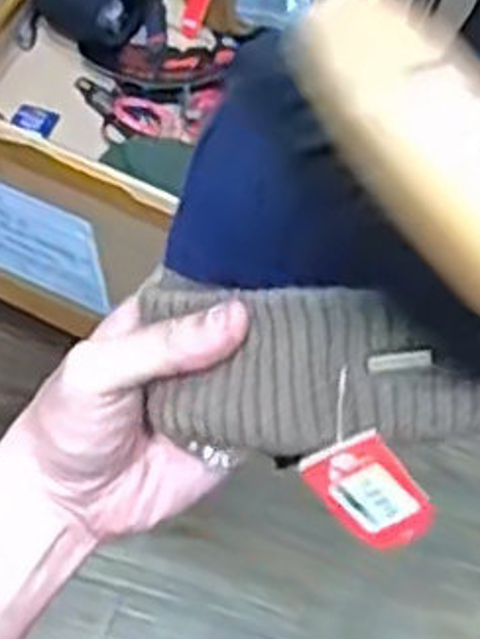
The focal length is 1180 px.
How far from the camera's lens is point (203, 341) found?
16.13 inches

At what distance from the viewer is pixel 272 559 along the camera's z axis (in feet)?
5.311

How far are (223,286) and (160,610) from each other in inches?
48.61

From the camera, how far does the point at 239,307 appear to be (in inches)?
16.08

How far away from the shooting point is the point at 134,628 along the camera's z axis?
1.564m

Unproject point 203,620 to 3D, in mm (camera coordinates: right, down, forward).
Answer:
(-49, 406, 1584)

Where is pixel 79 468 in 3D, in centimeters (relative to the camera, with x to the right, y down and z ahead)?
(-5.9, 5.5, 43.3)

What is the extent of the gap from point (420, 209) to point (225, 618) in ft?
4.445

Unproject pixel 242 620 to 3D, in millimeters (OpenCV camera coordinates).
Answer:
(3, 406, 1590)

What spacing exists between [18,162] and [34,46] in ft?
1.595

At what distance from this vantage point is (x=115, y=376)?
1.378ft

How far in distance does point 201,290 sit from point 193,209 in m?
0.029

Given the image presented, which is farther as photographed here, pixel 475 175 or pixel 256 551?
pixel 256 551

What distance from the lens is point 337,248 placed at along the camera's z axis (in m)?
0.382

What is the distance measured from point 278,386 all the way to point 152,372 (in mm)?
46

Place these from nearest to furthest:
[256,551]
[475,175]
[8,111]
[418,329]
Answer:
1. [475,175]
2. [418,329]
3. [8,111]
4. [256,551]

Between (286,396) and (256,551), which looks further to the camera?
(256,551)

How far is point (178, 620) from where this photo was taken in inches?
62.16

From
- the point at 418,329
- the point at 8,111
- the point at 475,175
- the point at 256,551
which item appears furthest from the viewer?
the point at 256,551

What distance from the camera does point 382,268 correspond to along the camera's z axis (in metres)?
0.379

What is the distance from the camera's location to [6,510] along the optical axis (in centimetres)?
44.6

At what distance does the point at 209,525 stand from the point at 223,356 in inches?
48.96

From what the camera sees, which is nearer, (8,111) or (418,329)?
(418,329)
